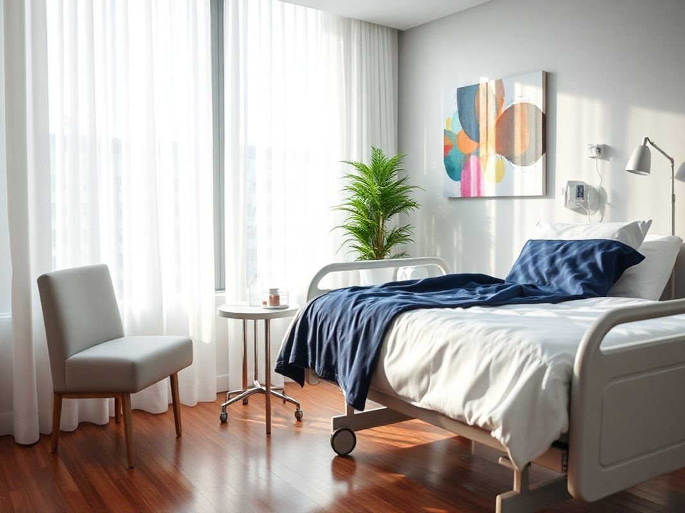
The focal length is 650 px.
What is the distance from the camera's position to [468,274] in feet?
11.0

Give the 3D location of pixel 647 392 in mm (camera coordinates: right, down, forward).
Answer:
(947, 421, 2010)

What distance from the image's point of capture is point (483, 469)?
286cm

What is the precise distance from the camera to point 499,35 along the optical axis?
13.8 ft

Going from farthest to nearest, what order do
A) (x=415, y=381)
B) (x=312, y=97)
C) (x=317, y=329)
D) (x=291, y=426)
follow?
(x=312, y=97) → (x=291, y=426) → (x=317, y=329) → (x=415, y=381)

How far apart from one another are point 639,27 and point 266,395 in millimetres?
2761

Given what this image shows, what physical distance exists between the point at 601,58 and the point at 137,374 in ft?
9.67

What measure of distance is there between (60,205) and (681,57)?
3.30 meters

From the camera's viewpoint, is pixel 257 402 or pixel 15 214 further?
pixel 257 402

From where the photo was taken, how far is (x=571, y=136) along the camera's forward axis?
3.79 m

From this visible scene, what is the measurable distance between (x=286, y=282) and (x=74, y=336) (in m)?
1.64

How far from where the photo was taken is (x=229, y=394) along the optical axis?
380 cm

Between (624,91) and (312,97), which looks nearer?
(624,91)

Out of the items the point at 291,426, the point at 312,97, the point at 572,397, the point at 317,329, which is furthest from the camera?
the point at 312,97

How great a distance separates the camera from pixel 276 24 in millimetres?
4325

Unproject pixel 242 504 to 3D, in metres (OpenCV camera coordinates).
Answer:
(-0.38, 0.95, 2.51)

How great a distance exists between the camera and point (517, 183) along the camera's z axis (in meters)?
4.09

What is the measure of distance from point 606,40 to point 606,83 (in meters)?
0.23

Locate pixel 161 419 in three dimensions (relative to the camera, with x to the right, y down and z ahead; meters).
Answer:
(-1.01, 0.91, 3.66)

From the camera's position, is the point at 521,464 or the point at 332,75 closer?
the point at 521,464

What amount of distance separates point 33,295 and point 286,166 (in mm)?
1764

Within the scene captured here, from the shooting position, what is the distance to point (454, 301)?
2693 millimetres

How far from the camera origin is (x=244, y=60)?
13.7ft
